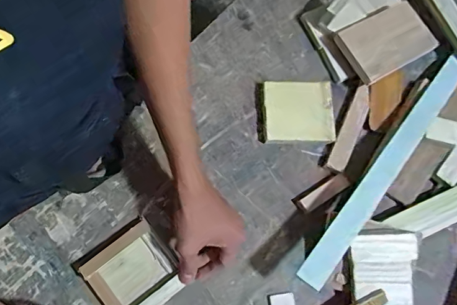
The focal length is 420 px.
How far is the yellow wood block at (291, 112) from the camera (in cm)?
60.4
